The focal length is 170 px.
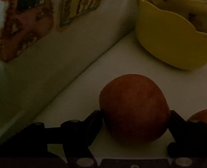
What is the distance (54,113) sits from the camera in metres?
0.17

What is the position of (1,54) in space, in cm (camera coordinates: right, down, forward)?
(-5.9, -1.5, 8.2)

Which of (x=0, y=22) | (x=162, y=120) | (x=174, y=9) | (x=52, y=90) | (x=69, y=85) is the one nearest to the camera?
(x=0, y=22)

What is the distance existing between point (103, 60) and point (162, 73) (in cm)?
10.6

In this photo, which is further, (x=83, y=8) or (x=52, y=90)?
(x=52, y=90)

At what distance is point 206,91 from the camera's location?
10.85 inches

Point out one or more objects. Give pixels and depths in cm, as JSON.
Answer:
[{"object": "round red apple", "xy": [134, 108], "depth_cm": 12.1}]

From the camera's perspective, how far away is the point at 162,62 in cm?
31.0

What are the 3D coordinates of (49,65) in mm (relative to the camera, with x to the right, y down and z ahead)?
(-47, -16, 142)

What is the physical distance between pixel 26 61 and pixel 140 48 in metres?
0.26

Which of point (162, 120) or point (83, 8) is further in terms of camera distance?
point (83, 8)

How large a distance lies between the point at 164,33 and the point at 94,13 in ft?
0.42

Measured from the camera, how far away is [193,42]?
0.23m

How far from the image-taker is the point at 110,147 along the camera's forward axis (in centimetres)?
15.5

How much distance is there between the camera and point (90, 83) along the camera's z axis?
0.22 meters

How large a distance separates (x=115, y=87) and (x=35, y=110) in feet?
0.26

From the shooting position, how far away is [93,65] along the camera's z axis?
245mm

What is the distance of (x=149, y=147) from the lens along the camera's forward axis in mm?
164
